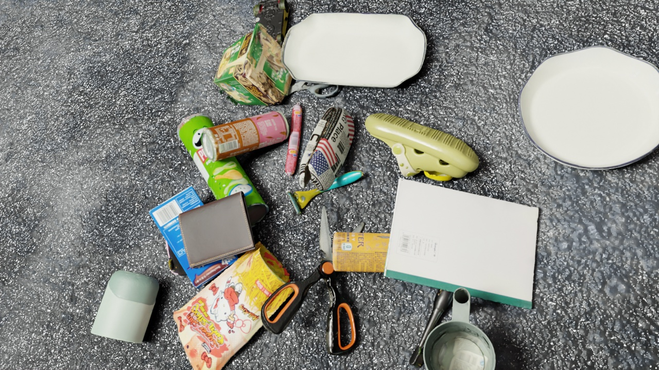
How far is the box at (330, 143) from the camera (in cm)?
78.5
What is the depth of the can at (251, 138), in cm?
82.6
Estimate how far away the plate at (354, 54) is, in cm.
87.0
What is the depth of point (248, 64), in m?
0.84
